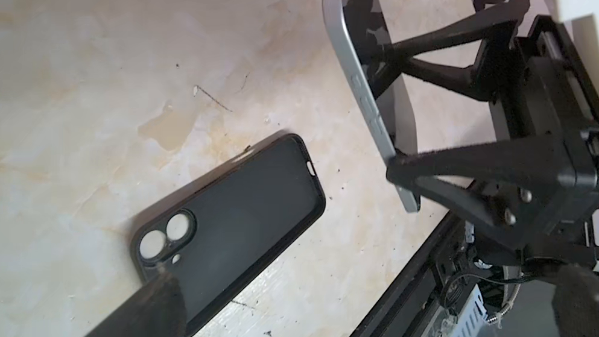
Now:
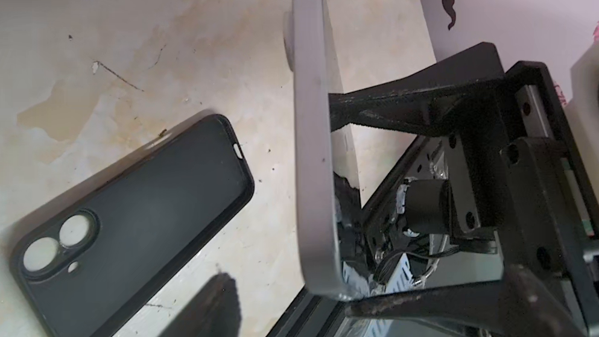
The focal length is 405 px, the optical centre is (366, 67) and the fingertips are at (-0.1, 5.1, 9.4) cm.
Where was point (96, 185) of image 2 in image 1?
[194, 189]
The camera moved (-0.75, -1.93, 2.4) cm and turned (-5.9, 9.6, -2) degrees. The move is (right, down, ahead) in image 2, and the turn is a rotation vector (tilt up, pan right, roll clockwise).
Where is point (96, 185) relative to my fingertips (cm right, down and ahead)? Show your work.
In image 1: (194, 189)
Lens distortion: small
Corrected for the turn = (194, 189) rotated by (5.9, -9.6, 2) degrees = (109, 146)
Parallax in y = 146 - 185 = -39 px
Pixels from centre = 146 - 67 = 79 px
Depth = (focal length * move down - pixels from centre * move ahead) / parallax = (405 * (-1.93) - 79 * 2.4) / (-39) = (-781.65 - 189.6) / (-39) = -971.25 / (-39) = 24.9 cm
Right of the camera: about -16.7 cm
Down from the camera: about 6.8 cm
Offset = (right, down, depth) - fingertips = (-16.7, 6.8, 24.9) - (-0.1, 5.1, 9.4) = (-16.6, 1.7, 15.5) cm
Between the fingers? no
